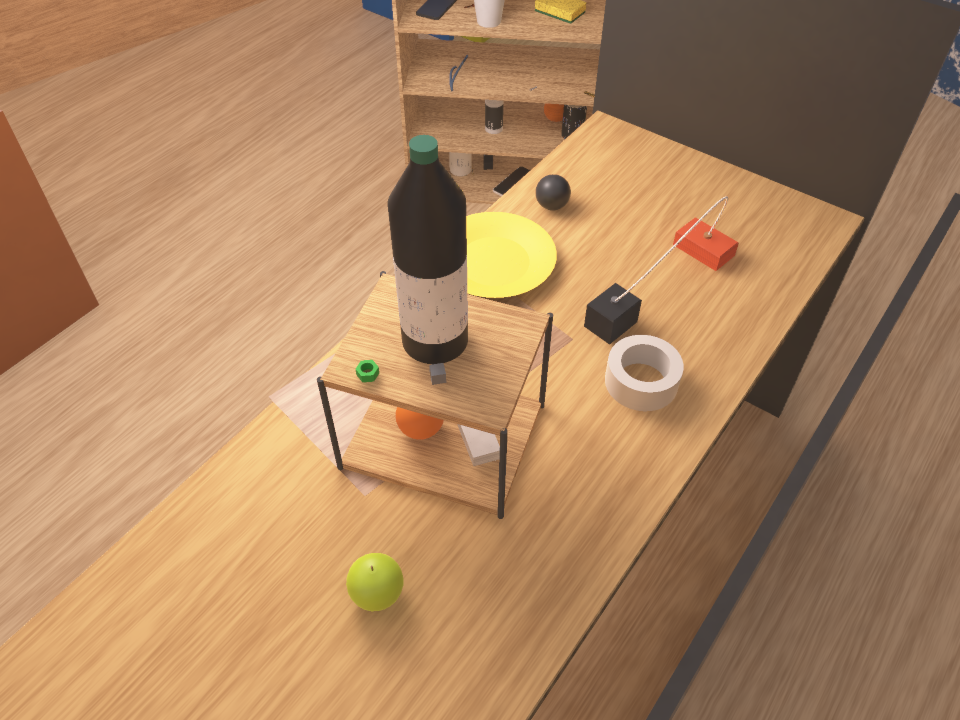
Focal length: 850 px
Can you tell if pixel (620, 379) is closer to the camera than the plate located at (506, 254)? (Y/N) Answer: Y.
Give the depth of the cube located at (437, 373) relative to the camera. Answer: The picture puts the cube located at (437, 373) at a depth of 1.07 metres.
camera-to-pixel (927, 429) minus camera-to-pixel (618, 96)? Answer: From the camera, pixel (927, 429) is more distant than pixel (618, 96) by 0.30 metres.
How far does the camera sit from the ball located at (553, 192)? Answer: The camera is separated from the ball located at (553, 192) by 1.56 metres.
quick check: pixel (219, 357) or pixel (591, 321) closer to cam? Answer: Of pixel (219, 357) and pixel (591, 321), the shallower in depth is pixel (591, 321).
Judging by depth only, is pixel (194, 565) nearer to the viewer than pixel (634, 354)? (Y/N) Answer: Y.
